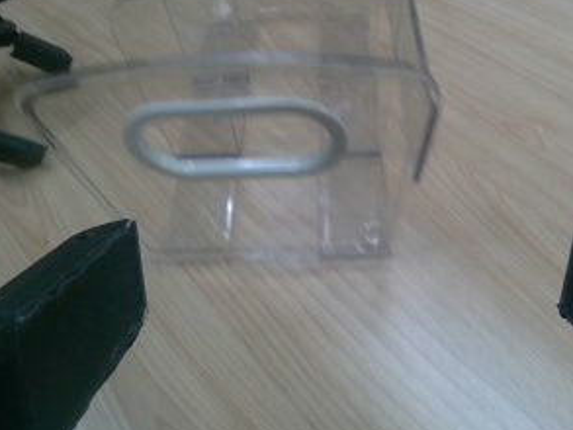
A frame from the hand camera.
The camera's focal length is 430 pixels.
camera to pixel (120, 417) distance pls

Pixel (120, 417) sits about 8.9 inches away.

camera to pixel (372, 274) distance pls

Pixel (372, 274) sits about 9.7 inches away.

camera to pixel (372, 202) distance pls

Pixel (372, 202) sits about 10.6 inches away.

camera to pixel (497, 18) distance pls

Pixel (497, 18) sits about 13.6 inches away.

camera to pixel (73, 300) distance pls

Pixel (73, 300) sits about 2.7 inches away.

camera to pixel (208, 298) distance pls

Pixel (208, 298) sits about 9.9 inches away.

